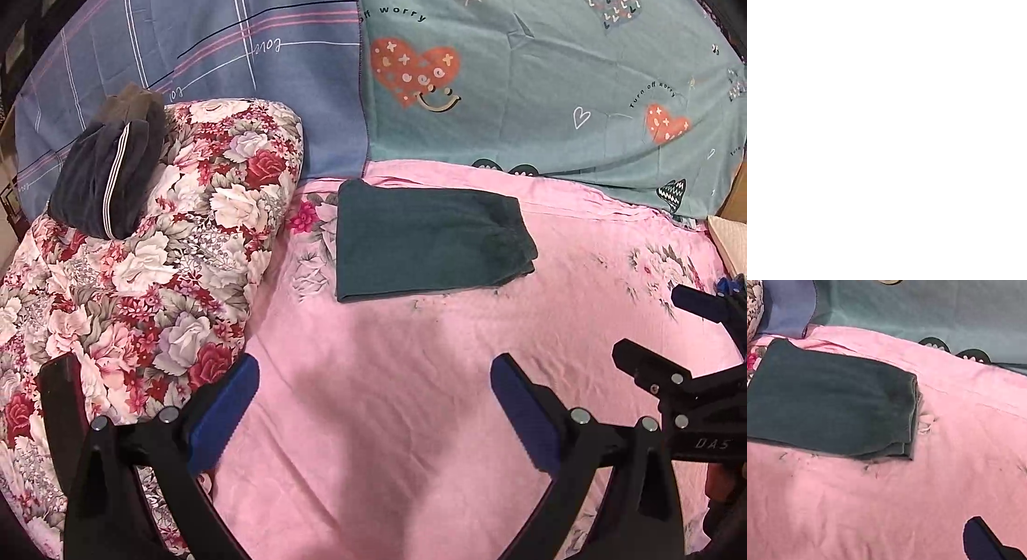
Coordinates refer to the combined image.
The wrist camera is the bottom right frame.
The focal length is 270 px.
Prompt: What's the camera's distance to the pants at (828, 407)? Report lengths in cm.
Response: 37.1 cm

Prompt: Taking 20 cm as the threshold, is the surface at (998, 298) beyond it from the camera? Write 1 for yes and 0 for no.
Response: 1

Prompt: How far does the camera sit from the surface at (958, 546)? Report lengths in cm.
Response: 27.9 cm

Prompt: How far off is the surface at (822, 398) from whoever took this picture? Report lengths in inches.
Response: 14.9 in

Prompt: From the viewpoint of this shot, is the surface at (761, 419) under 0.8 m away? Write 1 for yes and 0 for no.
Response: 1

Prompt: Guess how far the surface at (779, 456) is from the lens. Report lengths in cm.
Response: 34.1 cm

